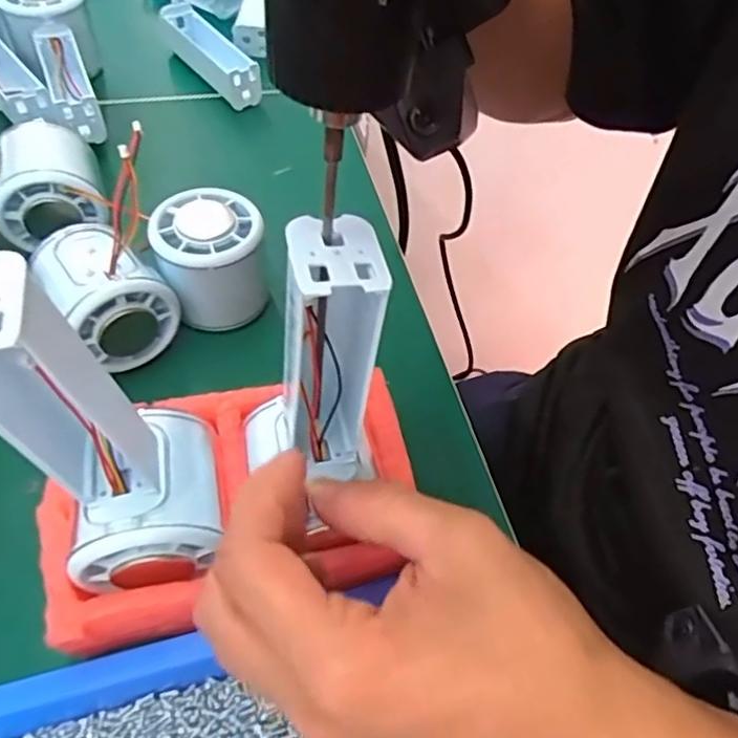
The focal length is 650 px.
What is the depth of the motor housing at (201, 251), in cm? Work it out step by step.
Edges: (207, 187), (207, 331)
Physical size ≈ 7.8 cm
Size in the image = 331 - 187 = 144 px
Distance = focal length × physical size / size in the image = 650 × 7.8 / 144 = 35.2 cm
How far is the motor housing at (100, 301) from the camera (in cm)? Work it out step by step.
Edges: (57, 230), (157, 357)
Physical size ≈ 8.2 cm
Size in the image = √((157 - 57)² + (357 - 230)²) = 162 px
Distance = focal length × physical size / size in the image = 650 × 8.2 / 162 = 32.9 cm
